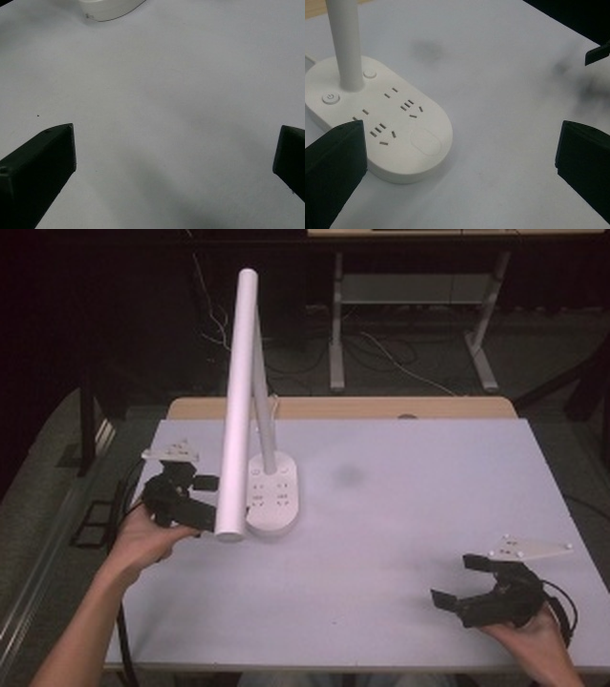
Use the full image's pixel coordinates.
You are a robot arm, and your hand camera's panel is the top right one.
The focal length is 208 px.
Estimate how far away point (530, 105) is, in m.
0.329
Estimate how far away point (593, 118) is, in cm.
35.0
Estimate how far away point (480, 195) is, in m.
0.228
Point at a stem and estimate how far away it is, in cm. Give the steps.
Pixel: (345, 43)
Endpoints: (334, 47), (360, 42)
Span in pixels = √((360 - 334)² + (47 - 42)²) = 26 px
Actual span ≈ 2.2 cm
Distance = focal length · actual span / span in pixels = 208 · 2.2 / 26 = 17.6 cm
